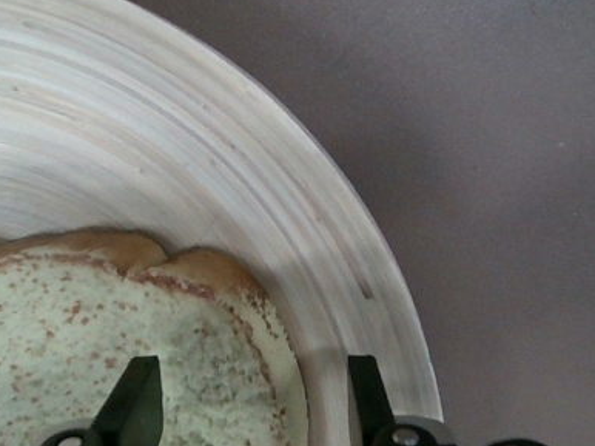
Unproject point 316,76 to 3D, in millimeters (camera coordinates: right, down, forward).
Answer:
(6, -46, 186)

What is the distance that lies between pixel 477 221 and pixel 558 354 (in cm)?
5.3

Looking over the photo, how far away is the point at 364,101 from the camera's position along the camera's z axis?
7.34 inches

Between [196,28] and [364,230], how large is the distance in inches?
3.41

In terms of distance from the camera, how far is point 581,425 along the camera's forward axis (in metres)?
0.207

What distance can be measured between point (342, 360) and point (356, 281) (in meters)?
0.026

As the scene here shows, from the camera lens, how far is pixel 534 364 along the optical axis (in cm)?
20.3

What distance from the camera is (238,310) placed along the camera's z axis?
0.541ft

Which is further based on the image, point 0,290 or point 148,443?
point 0,290

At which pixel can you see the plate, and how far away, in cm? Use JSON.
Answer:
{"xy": [73, 102], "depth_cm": 16.5}

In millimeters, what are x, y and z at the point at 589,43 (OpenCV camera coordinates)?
(89, -54, 176)

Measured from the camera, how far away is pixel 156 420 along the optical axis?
0.161m

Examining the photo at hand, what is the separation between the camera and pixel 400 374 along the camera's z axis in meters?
0.166

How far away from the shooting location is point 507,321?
0.201 m

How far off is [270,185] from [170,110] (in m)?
0.034

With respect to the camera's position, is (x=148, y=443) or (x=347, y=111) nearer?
(x=148, y=443)

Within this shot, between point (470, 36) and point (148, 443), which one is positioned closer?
point (148, 443)

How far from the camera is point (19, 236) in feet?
0.633

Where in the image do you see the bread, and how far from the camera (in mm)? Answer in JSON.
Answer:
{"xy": [13, 380], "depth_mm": 183}
